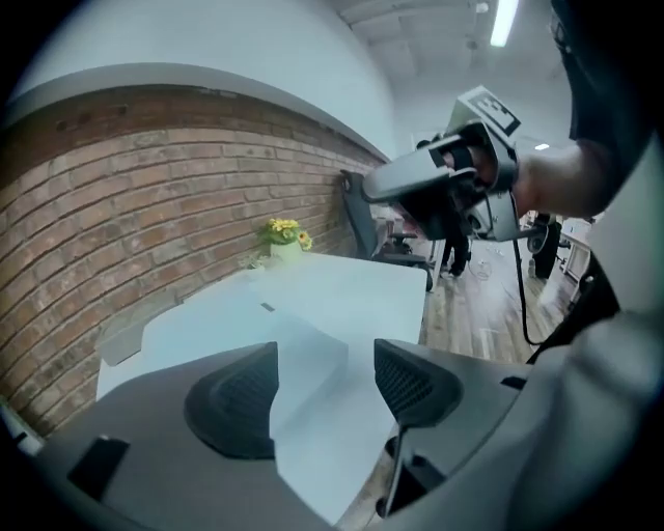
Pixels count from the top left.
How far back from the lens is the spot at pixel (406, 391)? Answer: 0.055 m.
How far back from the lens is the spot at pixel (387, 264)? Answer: 0.491 m.
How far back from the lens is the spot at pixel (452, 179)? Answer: 0.109 m.
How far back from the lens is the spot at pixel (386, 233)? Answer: 1.463 m.
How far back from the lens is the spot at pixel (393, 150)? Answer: 1.776 m.
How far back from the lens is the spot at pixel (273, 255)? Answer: 0.574 m.
